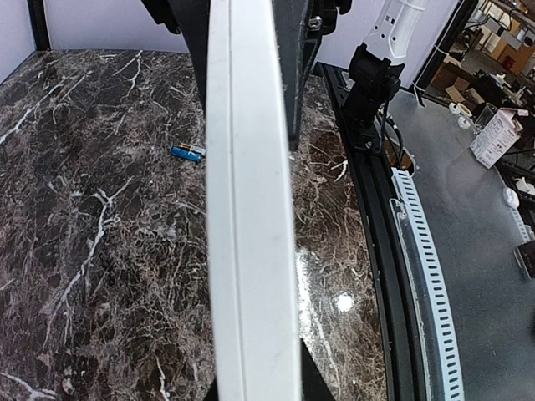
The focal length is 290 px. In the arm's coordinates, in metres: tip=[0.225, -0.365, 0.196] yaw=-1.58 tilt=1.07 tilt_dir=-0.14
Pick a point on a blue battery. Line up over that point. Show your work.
Blue battery: at (177, 152)
Where the gripper would land: (223, 373)
Gap right in the picture ≈ -0.078 m
Gap up in the picture ≈ 0.264 m
Picture right, in the arm's axes = (cos(yaw), sin(yaw)) = (cos(-1.58), sin(-1.58)) = (-0.009, -1.000)
Picture up, in the arm's axes = (-sin(yaw), cos(yaw)) = (1.000, -0.009)
Move = gap right · picture right + gap up · picture up = -0.078 · (-0.009, -1.000) + 0.264 · (1.000, -0.009) = (0.265, 0.076) m
Goal = tip + move = (0.225, -0.365) + (0.265, 0.076) = (0.490, -0.289) m
Distance to move = √(0.265² + 0.076²) = 0.276 m
Lined up before moving (within 0.02 m)? 0.276 ≥ 0.02, so no
